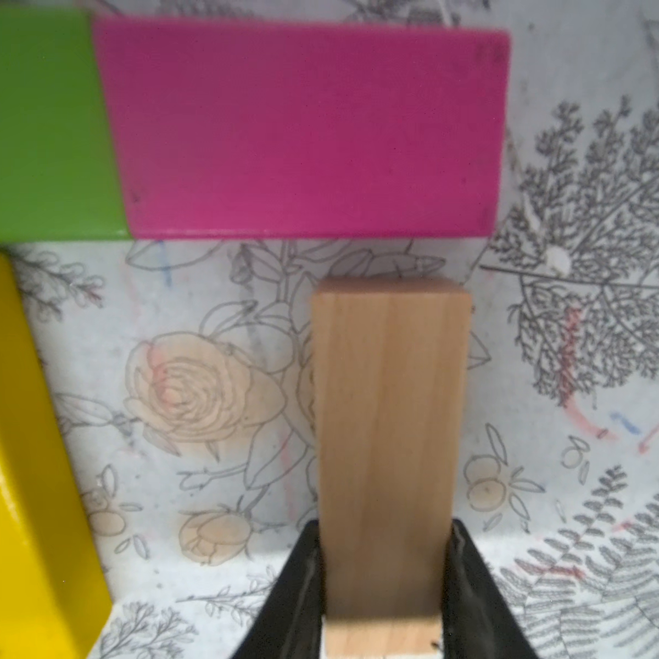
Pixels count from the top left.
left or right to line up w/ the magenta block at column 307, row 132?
Should be left.
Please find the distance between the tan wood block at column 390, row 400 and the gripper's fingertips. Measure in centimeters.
It measures 4.3 cm.
